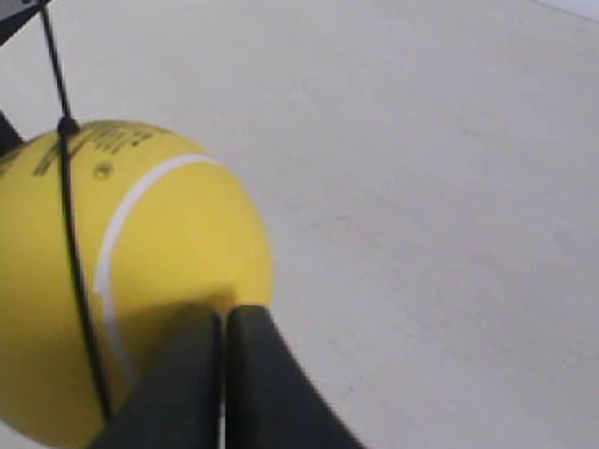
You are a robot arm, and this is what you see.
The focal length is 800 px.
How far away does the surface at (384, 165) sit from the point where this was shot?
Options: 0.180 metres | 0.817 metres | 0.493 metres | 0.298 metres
0.493 metres
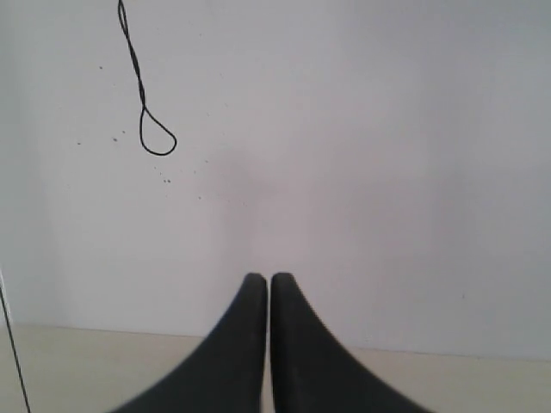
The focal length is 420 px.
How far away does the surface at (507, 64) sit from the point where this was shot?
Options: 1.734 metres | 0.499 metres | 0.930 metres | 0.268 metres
0.499 metres
